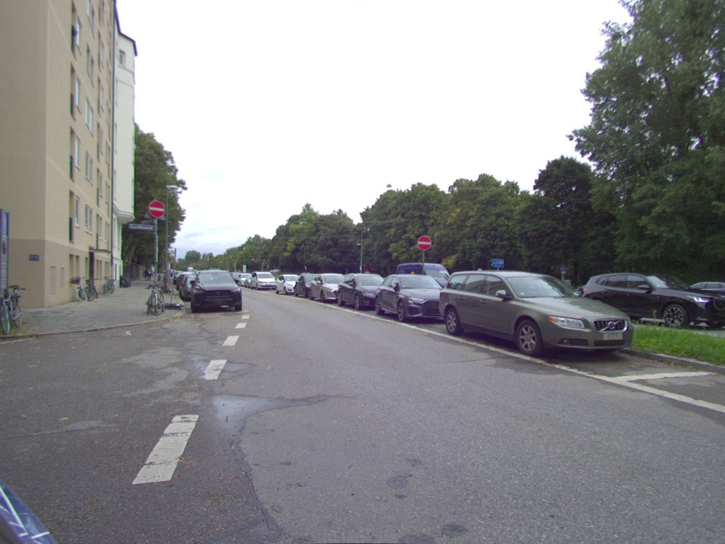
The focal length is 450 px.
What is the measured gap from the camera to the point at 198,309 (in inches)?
694

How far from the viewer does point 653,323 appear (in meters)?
8.73

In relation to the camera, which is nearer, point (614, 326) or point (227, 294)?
point (614, 326)

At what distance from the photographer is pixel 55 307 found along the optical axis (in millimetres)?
15240

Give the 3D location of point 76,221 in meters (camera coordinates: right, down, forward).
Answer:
(-14.02, -2.40, 22.18)

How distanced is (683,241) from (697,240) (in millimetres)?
2648

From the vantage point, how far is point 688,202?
118 ft

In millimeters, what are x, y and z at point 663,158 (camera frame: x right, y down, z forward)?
(26275, -9605, 39433)

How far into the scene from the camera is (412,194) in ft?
259

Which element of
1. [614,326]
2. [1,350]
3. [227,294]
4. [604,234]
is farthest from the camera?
[604,234]

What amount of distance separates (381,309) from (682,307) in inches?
361

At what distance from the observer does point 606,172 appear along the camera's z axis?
4245 cm

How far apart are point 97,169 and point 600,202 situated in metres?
43.4

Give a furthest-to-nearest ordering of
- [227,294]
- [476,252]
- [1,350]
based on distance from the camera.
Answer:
[476,252] → [227,294] → [1,350]

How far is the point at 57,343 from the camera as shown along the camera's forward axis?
848 centimetres

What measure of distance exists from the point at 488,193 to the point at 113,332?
57680mm

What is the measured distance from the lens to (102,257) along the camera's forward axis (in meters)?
31.1

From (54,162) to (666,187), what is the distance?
40440 millimetres

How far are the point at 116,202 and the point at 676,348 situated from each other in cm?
4320

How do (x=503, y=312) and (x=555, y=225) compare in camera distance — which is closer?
(x=503, y=312)

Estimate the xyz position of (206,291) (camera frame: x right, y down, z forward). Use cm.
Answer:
(-591, 73, 1715)

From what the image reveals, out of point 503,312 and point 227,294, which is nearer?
point 503,312

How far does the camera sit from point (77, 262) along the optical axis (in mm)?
22467
